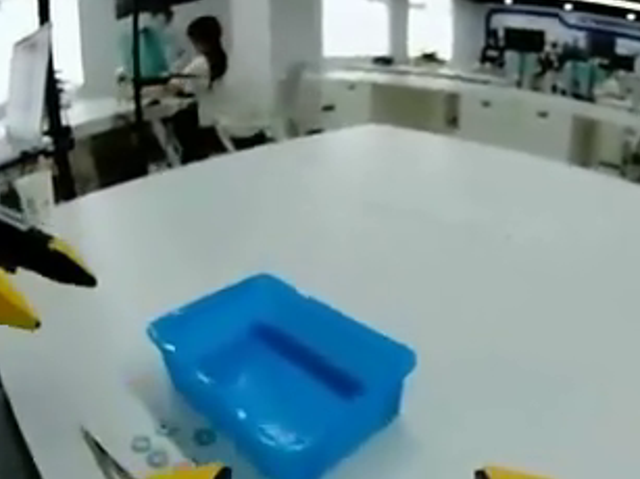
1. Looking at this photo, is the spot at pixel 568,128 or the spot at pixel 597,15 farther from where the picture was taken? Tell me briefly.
Probably the spot at pixel 597,15.
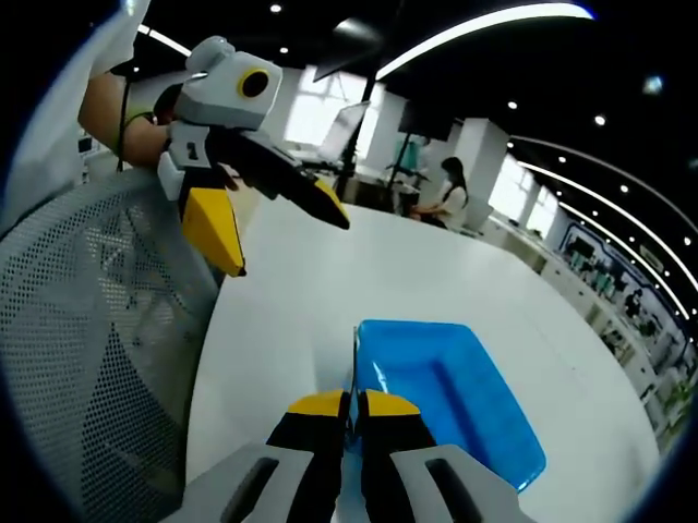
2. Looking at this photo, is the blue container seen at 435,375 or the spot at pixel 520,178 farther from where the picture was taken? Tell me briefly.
Probably the spot at pixel 520,178.
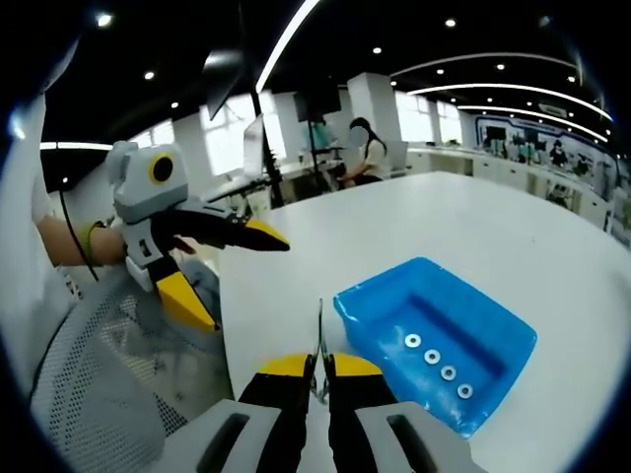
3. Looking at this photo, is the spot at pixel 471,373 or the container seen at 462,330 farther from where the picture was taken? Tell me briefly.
Probably the container seen at 462,330.
